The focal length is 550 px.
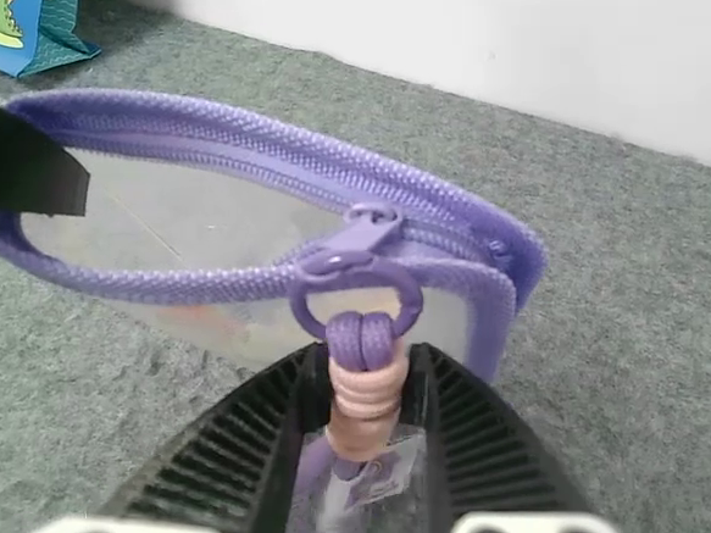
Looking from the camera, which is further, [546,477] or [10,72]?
[10,72]

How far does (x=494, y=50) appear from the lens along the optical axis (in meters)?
0.437

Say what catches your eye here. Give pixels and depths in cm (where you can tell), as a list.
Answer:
- pull cord [362,395]
- open zipper [218,151]: 12.2 cm

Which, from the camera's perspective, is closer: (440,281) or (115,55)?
(440,281)

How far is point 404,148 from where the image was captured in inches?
17.09

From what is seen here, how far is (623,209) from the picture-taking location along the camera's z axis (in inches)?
15.20

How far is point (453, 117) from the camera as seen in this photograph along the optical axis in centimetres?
45.8

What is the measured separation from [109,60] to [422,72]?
29.3 centimetres

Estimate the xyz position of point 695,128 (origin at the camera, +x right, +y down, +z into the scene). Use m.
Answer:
(0.256, -0.104, 0.405)

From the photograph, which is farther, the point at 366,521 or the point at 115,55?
the point at 115,55

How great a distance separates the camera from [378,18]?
0.467 m

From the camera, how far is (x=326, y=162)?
0.376 ft

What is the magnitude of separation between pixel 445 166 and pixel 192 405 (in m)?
0.248

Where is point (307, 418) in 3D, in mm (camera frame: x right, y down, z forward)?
(-10, 33, 119)

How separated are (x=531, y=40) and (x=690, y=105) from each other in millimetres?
126

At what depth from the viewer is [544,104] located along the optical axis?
0.447 metres

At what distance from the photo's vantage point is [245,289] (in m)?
0.114

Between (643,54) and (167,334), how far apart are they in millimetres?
375
